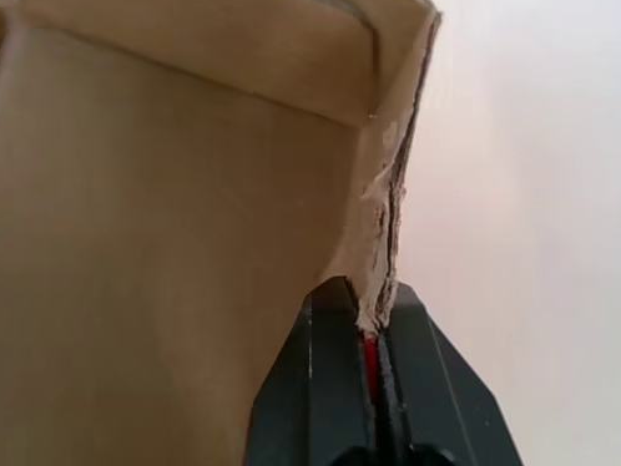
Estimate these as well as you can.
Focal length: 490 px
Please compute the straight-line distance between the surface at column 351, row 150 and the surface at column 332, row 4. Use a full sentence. A straight line from the surface at column 351, row 150 to the surface at column 332, row 4 would be 0.036 meters long.
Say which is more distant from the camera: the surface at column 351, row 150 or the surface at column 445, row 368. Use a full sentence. Of the surface at column 351, row 150 and the surface at column 445, row 368, the one farther from the camera is the surface at column 351, row 150.
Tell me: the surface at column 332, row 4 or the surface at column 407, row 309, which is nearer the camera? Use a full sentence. Checking the surface at column 332, row 4 against the surface at column 407, row 309, the one with less depth is the surface at column 407, row 309.
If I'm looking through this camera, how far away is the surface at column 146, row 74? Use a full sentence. The distance between the lens and the surface at column 146, row 74 is 0.118 meters.
